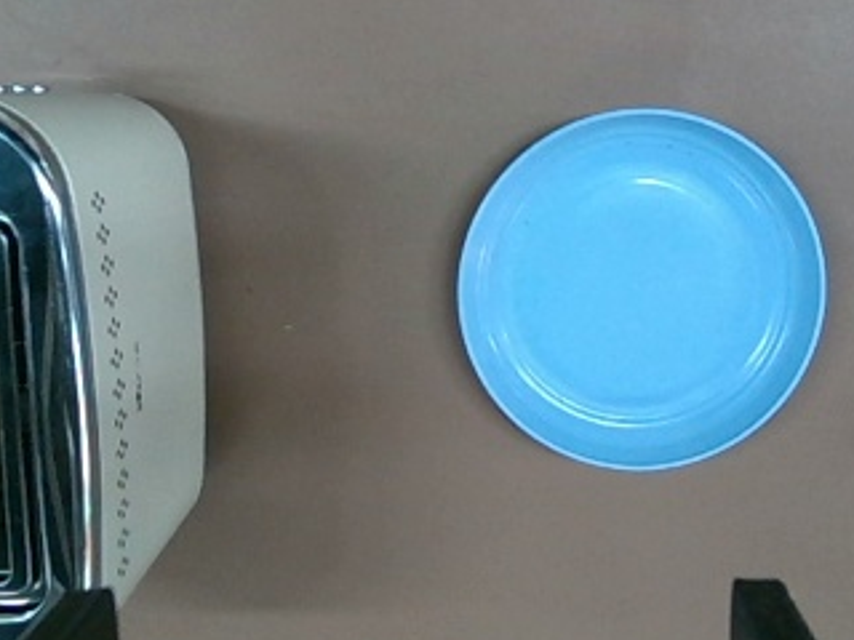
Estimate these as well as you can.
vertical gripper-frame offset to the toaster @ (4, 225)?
Up 3.9 cm.

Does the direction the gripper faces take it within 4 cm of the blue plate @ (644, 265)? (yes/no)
No.

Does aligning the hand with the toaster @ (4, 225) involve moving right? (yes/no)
No.

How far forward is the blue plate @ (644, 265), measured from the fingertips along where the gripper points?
Approximately 40.8 cm.

